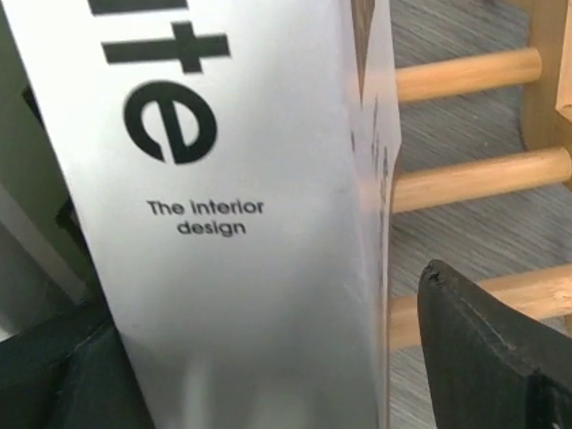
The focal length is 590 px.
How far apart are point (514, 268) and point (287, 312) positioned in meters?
0.202

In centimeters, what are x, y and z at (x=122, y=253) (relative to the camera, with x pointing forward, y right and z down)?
(9.1, -2.5, 0.6)

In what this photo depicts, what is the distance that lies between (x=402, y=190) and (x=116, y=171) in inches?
6.42

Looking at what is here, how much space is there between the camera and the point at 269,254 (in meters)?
0.088

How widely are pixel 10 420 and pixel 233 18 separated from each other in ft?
0.174

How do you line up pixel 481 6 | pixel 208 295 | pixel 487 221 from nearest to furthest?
pixel 208 295 → pixel 487 221 → pixel 481 6

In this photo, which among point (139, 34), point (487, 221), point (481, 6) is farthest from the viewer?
point (481, 6)

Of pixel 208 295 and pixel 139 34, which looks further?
pixel 208 295

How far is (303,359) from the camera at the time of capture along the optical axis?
0.325 feet

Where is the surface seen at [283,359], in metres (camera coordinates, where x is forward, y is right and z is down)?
(0.100, 0.000, 0.024)

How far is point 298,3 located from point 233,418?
2.95 inches

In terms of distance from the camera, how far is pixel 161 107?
0.254 feet

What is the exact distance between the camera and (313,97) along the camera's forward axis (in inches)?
2.95

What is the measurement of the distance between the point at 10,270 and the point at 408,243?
19.4cm

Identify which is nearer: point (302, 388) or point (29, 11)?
point (29, 11)

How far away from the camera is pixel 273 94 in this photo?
0.075 m

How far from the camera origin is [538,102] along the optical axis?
0.251 metres

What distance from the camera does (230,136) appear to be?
0.258 feet

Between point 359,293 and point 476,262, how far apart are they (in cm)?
19.2

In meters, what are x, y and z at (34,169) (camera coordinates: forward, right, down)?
(0.109, -0.046, -0.008)

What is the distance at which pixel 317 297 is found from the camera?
0.092 metres

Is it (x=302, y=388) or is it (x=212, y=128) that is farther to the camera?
(x=302, y=388)

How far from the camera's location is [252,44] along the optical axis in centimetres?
7.2
